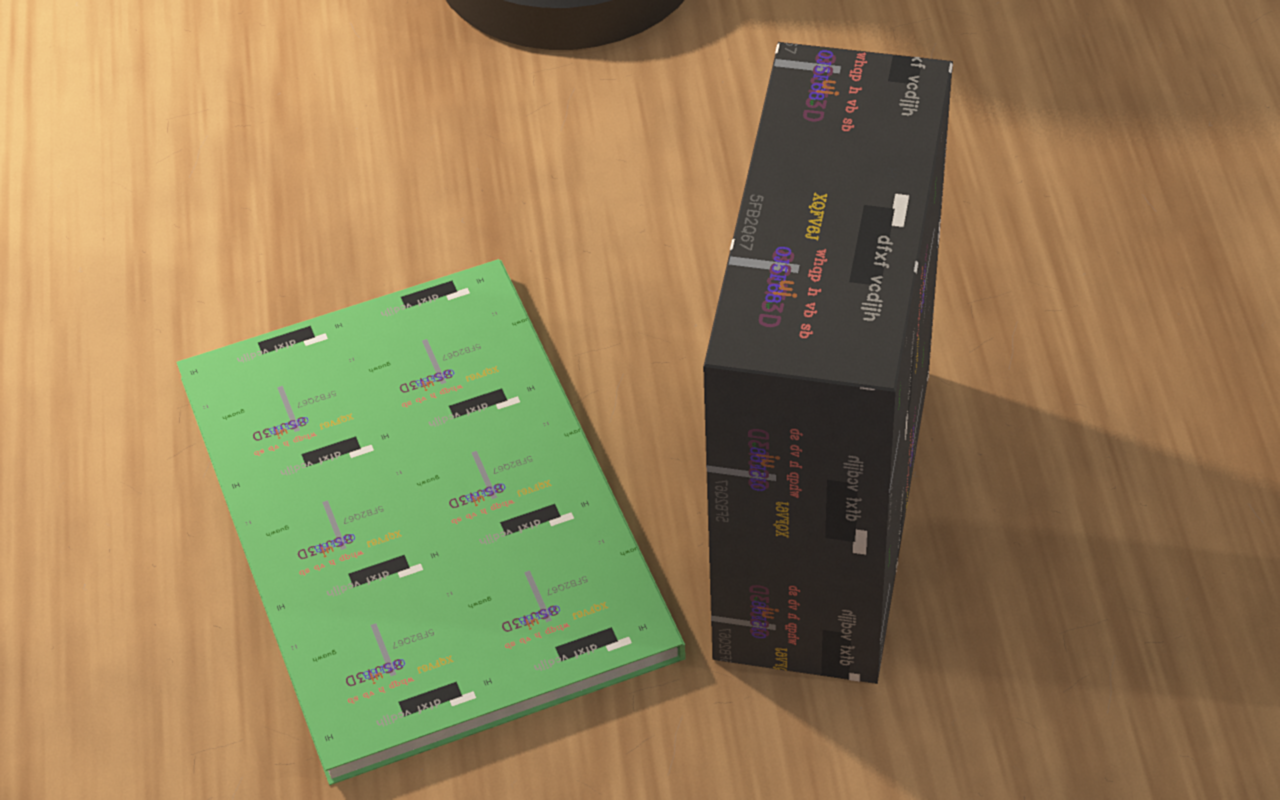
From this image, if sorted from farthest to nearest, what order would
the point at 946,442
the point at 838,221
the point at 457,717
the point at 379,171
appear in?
the point at 379,171
the point at 946,442
the point at 457,717
the point at 838,221

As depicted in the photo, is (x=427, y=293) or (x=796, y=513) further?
(x=427, y=293)

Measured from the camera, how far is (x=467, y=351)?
1.13 m

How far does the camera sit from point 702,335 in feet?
3.75

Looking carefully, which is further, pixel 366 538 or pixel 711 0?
pixel 711 0

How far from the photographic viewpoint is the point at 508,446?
1097 millimetres

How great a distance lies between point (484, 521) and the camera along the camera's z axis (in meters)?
1.07

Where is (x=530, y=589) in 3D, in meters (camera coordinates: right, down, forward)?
(-0.043, 0.075, 1.053)

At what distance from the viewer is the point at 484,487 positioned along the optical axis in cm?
108.4

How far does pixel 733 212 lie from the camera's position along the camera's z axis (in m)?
1.19

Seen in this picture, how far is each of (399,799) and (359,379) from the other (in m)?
0.20

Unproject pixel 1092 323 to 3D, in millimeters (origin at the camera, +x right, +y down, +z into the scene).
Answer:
(193, -33, 1140)

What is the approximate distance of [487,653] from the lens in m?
1.04

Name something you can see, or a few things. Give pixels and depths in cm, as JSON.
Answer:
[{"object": "book", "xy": [424, 520], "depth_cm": 107.6}]

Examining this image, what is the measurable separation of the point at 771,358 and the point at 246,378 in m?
0.31

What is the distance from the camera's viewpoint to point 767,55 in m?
1.25

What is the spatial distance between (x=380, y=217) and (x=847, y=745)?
1.106 feet

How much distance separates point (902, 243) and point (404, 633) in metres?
0.26
